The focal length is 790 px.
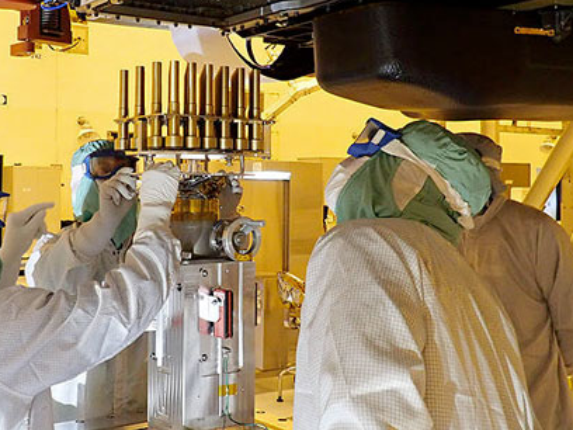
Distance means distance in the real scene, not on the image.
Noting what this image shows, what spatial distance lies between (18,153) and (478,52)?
5976 mm

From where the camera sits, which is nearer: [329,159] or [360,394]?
[360,394]

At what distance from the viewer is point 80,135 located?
7.46 m

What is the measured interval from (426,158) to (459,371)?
0.50 meters

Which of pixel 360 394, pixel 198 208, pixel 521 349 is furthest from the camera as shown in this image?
pixel 521 349

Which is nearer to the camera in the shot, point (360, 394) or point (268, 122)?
point (360, 394)

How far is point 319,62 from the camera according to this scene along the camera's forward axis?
233 centimetres

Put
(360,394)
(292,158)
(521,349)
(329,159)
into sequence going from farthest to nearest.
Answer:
1. (292,158)
2. (329,159)
3. (521,349)
4. (360,394)

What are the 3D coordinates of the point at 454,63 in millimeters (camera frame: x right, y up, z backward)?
(459, 420, -2249)

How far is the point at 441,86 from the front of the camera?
2.24m

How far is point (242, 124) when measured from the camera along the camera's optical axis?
2.41 metres

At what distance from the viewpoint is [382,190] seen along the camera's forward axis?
178cm

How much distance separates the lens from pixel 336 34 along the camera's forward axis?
227cm

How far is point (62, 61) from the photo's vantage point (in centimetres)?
766

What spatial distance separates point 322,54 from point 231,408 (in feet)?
3.44

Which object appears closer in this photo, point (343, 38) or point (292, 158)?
point (343, 38)

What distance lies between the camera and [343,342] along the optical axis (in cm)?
152

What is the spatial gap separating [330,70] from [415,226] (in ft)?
2.47

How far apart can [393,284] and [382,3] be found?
0.92 metres

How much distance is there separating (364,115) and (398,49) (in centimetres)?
797

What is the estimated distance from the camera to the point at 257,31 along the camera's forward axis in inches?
103

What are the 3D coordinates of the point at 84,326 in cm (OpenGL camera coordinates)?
(-45, -25, -175)

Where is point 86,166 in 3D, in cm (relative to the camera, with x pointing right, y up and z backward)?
(-75, 18, -291)
